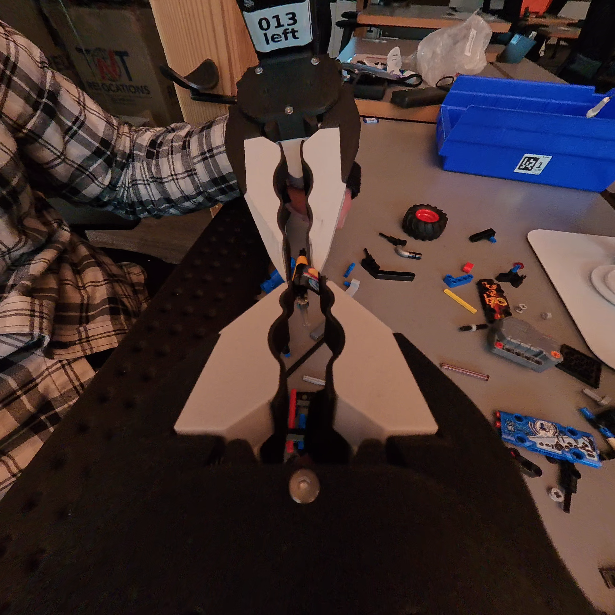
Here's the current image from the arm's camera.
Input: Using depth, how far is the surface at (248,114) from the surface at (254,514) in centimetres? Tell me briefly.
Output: My estimate is 21.3 cm.
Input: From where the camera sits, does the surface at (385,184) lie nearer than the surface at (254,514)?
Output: no
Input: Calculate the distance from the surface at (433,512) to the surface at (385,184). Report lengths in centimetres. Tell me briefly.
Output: I'd say 49.0 cm.
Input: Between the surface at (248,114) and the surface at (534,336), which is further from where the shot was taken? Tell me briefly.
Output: Looks like the surface at (534,336).
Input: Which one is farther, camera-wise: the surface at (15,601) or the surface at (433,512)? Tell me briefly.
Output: I'd go with the surface at (15,601).
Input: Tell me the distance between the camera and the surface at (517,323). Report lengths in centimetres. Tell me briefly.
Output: I'd say 24.2 cm.
